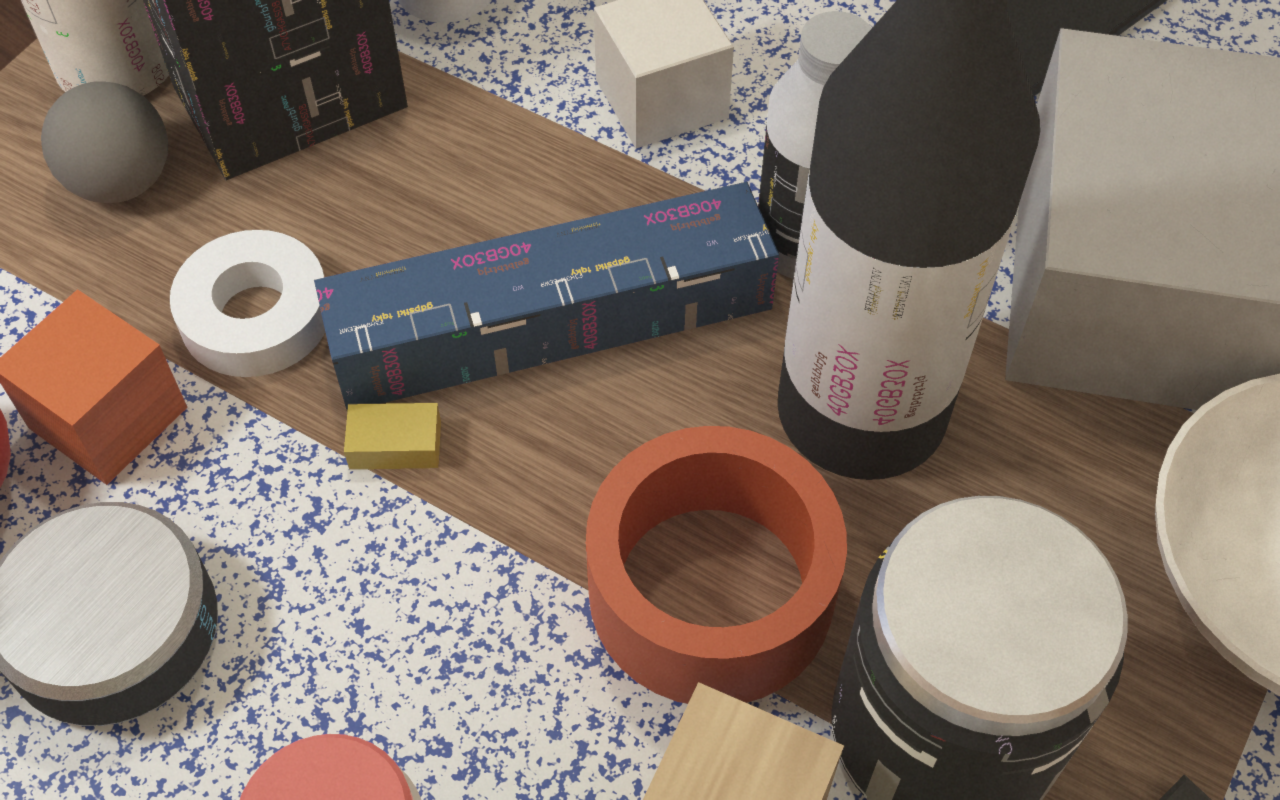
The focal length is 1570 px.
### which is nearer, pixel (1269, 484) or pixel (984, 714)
Pixel (984, 714)

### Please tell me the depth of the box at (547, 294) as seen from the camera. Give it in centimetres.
67.5 centimeters

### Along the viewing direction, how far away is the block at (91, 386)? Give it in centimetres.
64.2 centimeters

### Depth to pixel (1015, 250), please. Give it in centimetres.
74.0 centimeters

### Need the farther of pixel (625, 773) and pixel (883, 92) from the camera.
Pixel (625, 773)

